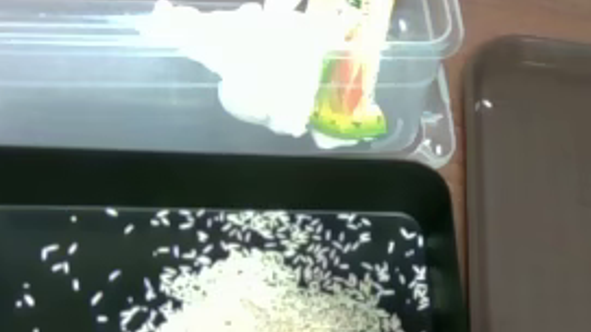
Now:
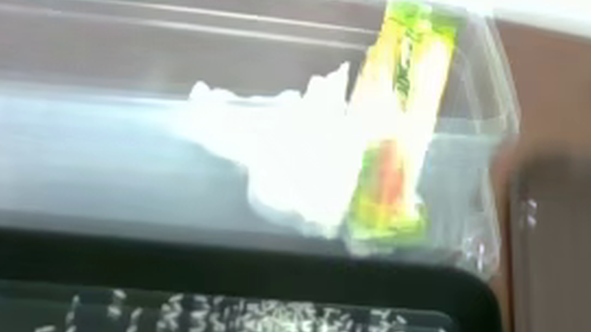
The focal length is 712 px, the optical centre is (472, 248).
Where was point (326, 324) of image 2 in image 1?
[298, 229]
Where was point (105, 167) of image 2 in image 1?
[84, 92]
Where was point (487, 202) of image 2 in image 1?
[444, 94]
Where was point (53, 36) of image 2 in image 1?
out of view
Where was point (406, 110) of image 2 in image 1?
[360, 14]
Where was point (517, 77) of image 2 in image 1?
out of view
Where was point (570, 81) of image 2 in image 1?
out of view
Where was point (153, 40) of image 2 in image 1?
out of view
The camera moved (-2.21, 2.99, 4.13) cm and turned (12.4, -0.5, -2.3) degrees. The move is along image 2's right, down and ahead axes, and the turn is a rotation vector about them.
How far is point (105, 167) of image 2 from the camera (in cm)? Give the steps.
Same point in image 1: (84, 92)
Lens distortion: small
Corrected for the turn = (84, 92) rotated by (-12.4, 0.5, 2.3) degrees = (105, 234)
Parallax in y = 234 − 167 = 67 px
Pixels from centre = 234 − 248 = -14 px
Depth = (focal length × move down − pixels from centre × move ahead) ÷ parallax = (712 × 2.99 − (-14) × 4.13) ÷ 67 = (2128.88 − (-57.82)) ÷ 67 = 2186.7 ÷ 67 = 32.6 cm
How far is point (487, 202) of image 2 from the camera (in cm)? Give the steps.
Same point in image 1: (444, 94)
Lens distortion: small
Corrected for the turn = (444, 94) rotated by (-12.4, 0.5, 2.3) degrees = (454, 250)
Parallax in y = 250 − 202 = 48 px
Pixels from centre = 250 − 248 = 2 px
Depth = (focal length × move down − pixels from centre × move ahead) ÷ parallax = (712 × 2.99 − 2 × 4.13) ÷ 48 = (2128.88 − 8.26) ÷ 48 = 2120.62 ÷ 48 = 44.2 cm
